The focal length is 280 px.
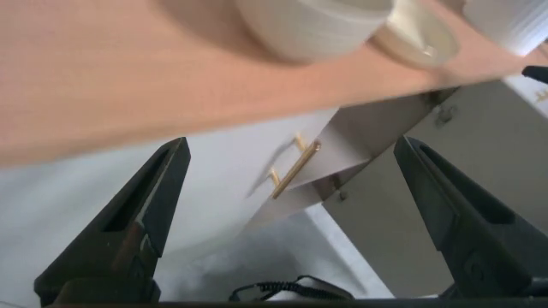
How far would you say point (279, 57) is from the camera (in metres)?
0.265

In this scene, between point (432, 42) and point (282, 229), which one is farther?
point (282, 229)

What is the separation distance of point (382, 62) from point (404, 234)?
63.6 cm

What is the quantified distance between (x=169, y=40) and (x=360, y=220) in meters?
0.850

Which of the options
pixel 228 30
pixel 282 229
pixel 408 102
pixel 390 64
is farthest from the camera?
pixel 282 229

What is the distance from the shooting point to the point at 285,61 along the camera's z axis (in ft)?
0.880

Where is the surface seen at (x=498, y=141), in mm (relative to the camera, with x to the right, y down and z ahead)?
(463, -33, 567)

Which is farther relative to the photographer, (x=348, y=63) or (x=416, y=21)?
(x=416, y=21)

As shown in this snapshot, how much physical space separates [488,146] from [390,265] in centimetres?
49.2

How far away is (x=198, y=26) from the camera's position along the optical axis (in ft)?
0.815

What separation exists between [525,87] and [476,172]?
0.193 m

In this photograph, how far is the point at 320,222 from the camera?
108.6cm

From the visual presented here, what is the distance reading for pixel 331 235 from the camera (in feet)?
3.524

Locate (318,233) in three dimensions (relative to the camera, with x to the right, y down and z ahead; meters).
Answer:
(0.170, 0.288, 1.061)

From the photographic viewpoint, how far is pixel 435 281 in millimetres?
789

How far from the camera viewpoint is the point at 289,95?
0.828 feet

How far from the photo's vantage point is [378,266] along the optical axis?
3.090 ft

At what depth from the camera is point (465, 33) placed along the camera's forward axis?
501 millimetres

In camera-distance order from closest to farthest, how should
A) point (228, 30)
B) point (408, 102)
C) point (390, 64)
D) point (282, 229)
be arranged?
point (228, 30) < point (390, 64) < point (408, 102) < point (282, 229)

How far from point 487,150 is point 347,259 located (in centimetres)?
63.6

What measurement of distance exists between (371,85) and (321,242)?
839 millimetres

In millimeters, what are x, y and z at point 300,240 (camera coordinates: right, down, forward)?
(97, 305, 1017)

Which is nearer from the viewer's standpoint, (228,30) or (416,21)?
(228,30)
